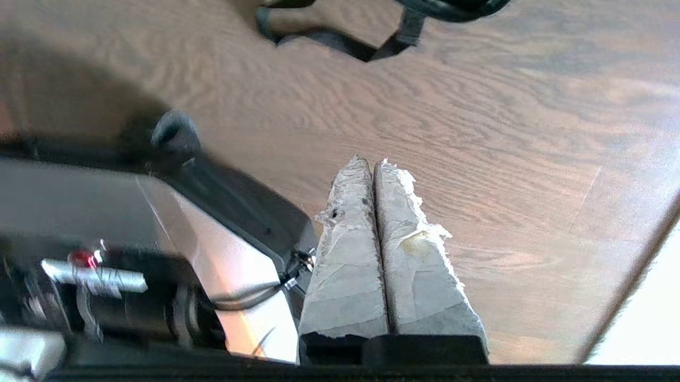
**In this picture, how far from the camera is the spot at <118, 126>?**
0.598 m, roughly.

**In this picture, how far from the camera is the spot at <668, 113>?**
0.487 m, roughly.

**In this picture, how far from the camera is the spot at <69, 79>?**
0.570 m, roughly.

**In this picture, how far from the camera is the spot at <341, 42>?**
0.485 m, roughly.

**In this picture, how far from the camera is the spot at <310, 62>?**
0.511 m, roughly.

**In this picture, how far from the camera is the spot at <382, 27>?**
0.477 m, roughly.

